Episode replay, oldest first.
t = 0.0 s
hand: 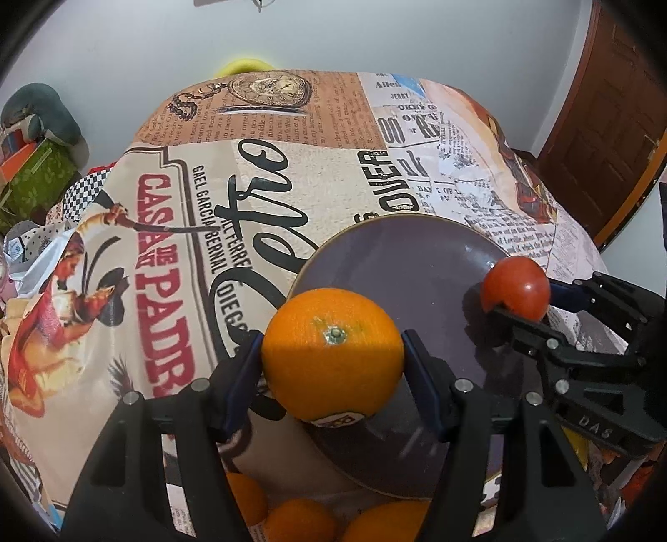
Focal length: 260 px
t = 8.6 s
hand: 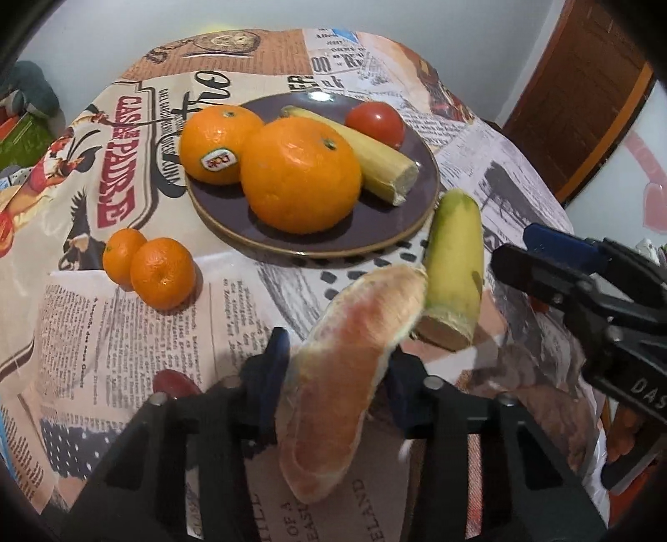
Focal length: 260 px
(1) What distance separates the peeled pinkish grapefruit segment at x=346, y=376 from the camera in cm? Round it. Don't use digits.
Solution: nine centimetres
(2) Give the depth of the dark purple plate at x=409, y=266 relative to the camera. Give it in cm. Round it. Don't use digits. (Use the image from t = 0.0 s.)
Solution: eighteen centimetres
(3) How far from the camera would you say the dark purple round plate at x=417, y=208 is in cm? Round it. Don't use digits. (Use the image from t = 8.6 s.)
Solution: sixteen centimetres
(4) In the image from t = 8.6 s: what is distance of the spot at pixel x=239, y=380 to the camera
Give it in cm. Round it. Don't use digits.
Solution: eight centimetres
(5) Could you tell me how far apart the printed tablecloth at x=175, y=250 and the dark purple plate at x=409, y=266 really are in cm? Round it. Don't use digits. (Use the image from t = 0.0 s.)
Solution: nineteen centimetres
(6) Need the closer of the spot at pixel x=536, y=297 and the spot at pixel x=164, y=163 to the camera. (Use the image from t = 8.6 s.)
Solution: the spot at pixel x=536, y=297
